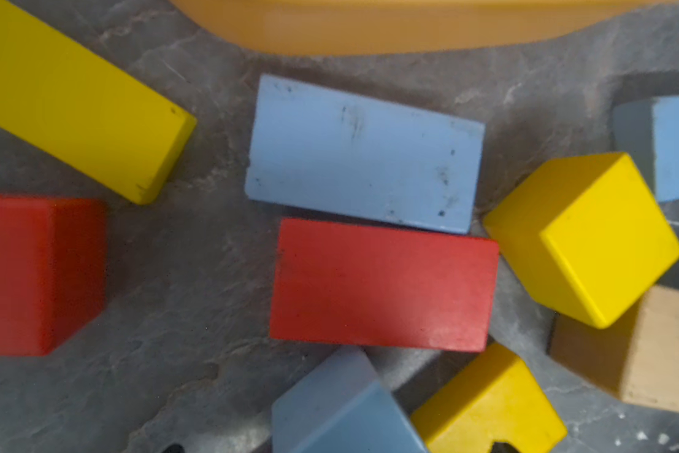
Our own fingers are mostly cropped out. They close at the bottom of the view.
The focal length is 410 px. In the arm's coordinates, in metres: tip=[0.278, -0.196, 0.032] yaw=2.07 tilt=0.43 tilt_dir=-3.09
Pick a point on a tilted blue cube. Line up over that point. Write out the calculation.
Tilted blue cube: pixel (345, 451)
Spot straight below the gripper: (338, 449)
Error right in the image ≈ 0.001 m
Error up in the image ≈ 0.000 m
Image right, in the arm's axes = (cos(yaw), sin(yaw)) = (cos(2.07), sin(2.07)) = (-0.479, 0.878)
Image up, in the arm's axes = (-sin(yaw), cos(yaw)) = (-0.878, -0.479)
Move = error right × image right + error up × image up = 0.001 × (-0.479, 0.878) + 0.000 × (-0.878, -0.479) = (0.000, 0.001) m
Goal = tip + move = (0.278, -0.196) + (0.000, 0.001) = (0.278, -0.195) m
Length of the move = √(0.000² + 0.001²) = 0.001 m
Lined up before the move (within 0.02 m)? 0.001 < 0.02, so yes
